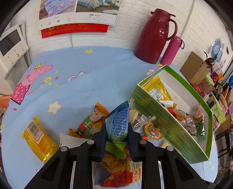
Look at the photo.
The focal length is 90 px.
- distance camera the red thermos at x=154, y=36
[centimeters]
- 29.8 cm
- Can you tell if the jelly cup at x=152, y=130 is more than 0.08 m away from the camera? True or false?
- True
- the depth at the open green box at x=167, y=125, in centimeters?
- 16.2 cm
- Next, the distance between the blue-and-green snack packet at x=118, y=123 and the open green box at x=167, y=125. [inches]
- 4.8 in
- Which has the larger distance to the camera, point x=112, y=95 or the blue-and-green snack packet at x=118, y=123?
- Point x=112, y=95
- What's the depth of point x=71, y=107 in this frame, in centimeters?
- 19.2 cm
